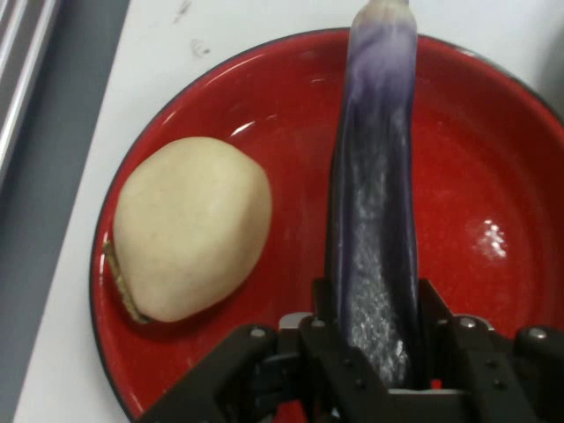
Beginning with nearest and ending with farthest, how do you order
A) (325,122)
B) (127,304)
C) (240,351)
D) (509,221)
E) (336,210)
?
(240,351)
(336,210)
(127,304)
(509,221)
(325,122)

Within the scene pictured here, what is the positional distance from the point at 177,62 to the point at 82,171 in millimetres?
93

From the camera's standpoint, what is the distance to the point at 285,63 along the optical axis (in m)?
0.290

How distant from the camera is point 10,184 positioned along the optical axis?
0.362 meters

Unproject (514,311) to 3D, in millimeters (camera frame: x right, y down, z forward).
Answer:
(110, 48, 255)

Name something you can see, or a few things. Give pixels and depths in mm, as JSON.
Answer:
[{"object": "purple eggplant", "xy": [374, 175], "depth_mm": 178}]

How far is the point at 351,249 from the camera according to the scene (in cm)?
16.9

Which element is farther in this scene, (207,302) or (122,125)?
(122,125)

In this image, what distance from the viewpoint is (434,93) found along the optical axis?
0.291m

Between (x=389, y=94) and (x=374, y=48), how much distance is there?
0.019 m

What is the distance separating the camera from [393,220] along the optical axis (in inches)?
6.82

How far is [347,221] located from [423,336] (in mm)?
42

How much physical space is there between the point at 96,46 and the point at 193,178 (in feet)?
0.663

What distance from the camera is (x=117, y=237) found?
0.235m

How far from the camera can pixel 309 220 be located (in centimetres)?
28.6

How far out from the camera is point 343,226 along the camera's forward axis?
0.564ft

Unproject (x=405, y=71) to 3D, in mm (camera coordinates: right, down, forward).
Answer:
(44, -49, 190)

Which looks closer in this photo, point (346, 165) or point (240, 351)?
point (240, 351)
